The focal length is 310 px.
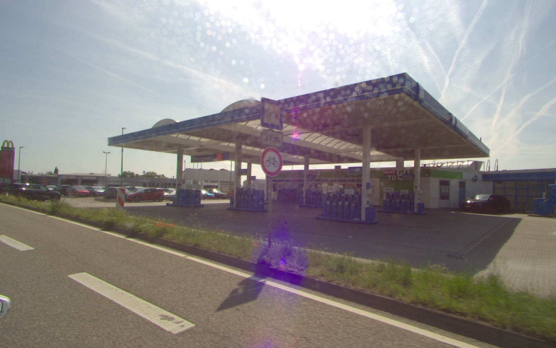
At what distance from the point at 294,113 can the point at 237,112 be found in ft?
12.3

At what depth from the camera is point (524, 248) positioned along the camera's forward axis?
9.98 m

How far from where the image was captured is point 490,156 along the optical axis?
26.5m

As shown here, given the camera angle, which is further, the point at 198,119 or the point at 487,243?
the point at 198,119

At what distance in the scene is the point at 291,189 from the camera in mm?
39309

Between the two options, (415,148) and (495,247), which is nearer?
(495,247)

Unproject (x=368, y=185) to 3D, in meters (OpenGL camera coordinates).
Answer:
(4.86, -0.60, -16.65)

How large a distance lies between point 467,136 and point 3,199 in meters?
32.2

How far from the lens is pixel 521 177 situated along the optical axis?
28728mm

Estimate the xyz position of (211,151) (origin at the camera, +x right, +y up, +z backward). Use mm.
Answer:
(-6538, 2096, -30918)

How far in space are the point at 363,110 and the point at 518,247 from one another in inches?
297

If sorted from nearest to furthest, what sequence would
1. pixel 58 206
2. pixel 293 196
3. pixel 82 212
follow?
pixel 82 212
pixel 58 206
pixel 293 196

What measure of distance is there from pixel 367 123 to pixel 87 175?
79603 millimetres

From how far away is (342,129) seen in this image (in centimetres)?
1775

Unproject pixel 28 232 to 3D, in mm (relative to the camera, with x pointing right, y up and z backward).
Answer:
(-7371, -1651, -9379)

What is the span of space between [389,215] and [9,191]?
28409mm

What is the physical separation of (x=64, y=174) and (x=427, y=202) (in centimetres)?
8073

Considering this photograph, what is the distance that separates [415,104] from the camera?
12267 millimetres

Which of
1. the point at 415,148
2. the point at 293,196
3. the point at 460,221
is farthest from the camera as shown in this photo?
the point at 293,196

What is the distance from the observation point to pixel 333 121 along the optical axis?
16050 mm

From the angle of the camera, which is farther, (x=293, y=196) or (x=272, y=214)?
(x=293, y=196)

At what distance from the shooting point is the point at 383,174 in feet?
105

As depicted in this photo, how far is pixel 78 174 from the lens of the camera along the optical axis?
76553mm
